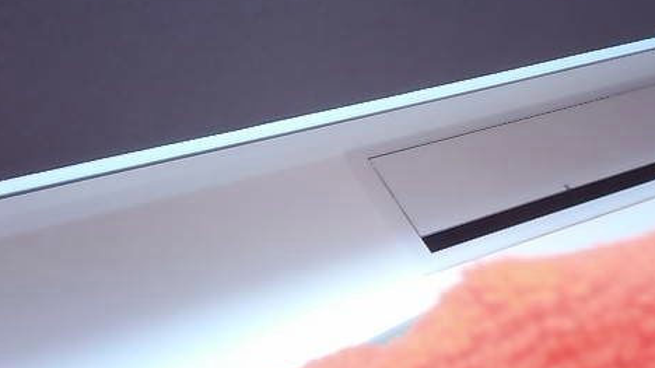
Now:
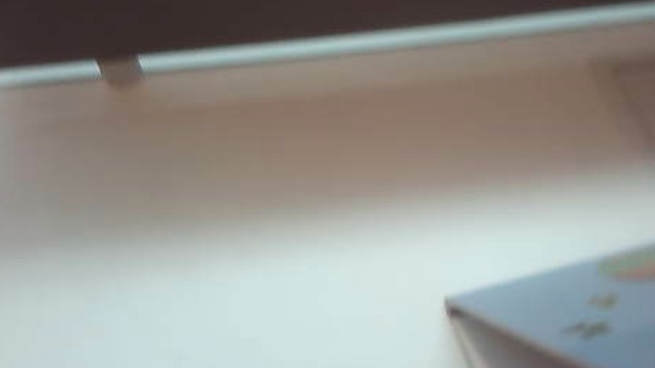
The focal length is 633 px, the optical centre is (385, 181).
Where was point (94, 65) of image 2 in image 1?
out of view
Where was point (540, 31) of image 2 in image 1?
[298, 129]
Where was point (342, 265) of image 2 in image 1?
out of view
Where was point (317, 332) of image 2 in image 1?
out of view
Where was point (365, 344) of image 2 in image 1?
out of view
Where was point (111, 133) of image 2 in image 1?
out of view
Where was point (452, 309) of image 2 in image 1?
out of view
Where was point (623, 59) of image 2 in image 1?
[376, 146]
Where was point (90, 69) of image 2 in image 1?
out of view
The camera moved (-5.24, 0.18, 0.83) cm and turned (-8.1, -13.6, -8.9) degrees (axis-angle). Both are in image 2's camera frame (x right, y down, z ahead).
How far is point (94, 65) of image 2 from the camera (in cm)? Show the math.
In image 1: out of view, so can't triangulate
Estimated depth ≈ 41.6 cm
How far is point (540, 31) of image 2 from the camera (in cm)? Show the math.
In image 1: (298, 129)
Lens distortion: small
With the camera's turn undone = (298, 129) rotated by (8.1, 13.6, 8.9) degrees = (465, 36)
Shift in x = 465 − 540 = -75 px
Pixels from centre = 465 − 385 = 80 px
Depth = (focal length × move right − pixels from centre × move ahead) / shift = (633 × (-5.24) − 80 × 0.83) / (-75) = (-3316.92 − 66.4) / (-75) = -3383.32 / (-75) = 45.1 cm
